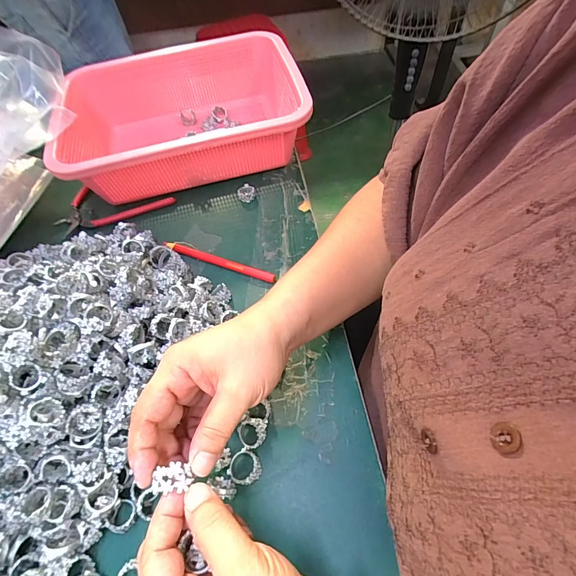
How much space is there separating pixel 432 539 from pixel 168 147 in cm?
39.3

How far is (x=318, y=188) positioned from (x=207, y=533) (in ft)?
4.664

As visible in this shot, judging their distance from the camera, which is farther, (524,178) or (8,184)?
(8,184)

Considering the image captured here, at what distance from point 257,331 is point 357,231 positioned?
5.14 inches

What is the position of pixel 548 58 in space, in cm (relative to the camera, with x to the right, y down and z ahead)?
(11.8, -10.4, 16.0)

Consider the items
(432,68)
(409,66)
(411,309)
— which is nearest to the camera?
(411,309)

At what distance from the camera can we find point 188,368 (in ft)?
0.706

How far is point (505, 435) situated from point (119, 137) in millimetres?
573

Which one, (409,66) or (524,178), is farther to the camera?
(409,66)

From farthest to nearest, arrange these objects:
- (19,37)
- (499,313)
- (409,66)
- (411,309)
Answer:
(409,66) > (19,37) > (411,309) > (499,313)

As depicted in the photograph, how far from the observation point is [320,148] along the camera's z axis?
1529mm

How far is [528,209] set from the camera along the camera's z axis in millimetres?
165

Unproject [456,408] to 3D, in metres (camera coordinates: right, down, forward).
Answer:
(0.085, 0.060, 0.176)

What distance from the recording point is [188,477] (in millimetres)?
203

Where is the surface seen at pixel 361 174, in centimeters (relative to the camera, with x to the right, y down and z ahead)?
(34.8, -53.7, 165.9)

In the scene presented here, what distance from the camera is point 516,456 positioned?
15.2 cm

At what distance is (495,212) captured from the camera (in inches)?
7.10

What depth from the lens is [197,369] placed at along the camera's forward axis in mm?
216

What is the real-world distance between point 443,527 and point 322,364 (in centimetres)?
16.4

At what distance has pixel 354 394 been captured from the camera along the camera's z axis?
30.7 centimetres

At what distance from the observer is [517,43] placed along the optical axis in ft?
0.573

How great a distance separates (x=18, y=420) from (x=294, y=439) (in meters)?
0.206

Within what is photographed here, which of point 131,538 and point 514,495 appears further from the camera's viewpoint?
point 131,538
